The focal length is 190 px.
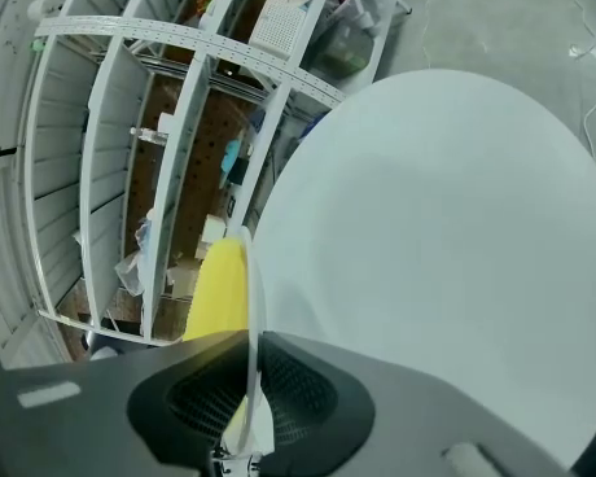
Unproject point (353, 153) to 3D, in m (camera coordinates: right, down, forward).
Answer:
(0.064, -0.094, 0.212)

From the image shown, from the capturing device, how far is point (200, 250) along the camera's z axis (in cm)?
106.4

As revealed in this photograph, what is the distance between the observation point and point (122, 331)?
1083 mm

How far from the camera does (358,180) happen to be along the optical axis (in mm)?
201

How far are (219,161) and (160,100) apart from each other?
0.637 m

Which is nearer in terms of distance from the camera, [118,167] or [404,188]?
[404,188]

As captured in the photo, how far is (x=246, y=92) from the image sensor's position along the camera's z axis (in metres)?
1.130

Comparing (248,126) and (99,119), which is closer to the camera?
(99,119)

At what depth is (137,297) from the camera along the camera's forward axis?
1.548 m

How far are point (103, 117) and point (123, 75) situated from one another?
0.264 m

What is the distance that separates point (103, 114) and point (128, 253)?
125.7 centimetres

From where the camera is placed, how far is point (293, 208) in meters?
0.322

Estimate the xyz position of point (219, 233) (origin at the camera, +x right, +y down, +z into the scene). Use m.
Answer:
(-0.450, -0.026, 1.068)

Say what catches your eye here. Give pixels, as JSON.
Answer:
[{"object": "corn", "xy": [219, 292]}, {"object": "table", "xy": [451, 245]}]

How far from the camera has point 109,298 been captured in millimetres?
1115

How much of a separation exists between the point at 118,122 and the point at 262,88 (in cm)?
97.0

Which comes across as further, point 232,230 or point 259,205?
point 259,205

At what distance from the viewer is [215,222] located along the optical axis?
3.396ft
